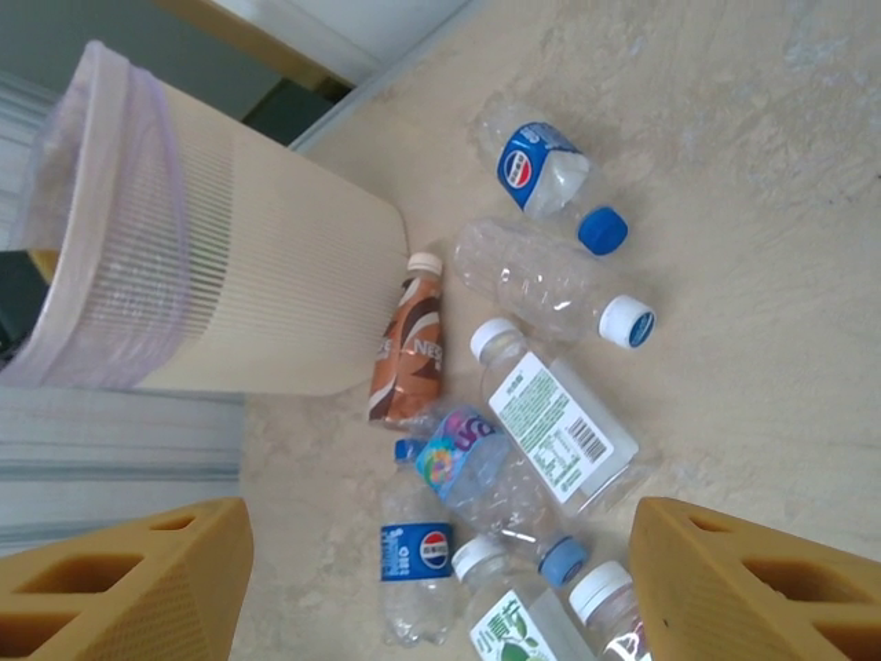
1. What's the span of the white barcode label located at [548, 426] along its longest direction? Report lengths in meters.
0.091 m or so.
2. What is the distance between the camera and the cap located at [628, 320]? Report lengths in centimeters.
The cap located at [628, 320] sits about 33.3 cm away.
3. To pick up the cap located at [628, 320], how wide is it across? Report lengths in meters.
0.033 m
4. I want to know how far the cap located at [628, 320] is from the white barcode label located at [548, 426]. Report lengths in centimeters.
8.8 cm or so.
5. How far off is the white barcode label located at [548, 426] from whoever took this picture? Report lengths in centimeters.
36.4 cm, roughly.
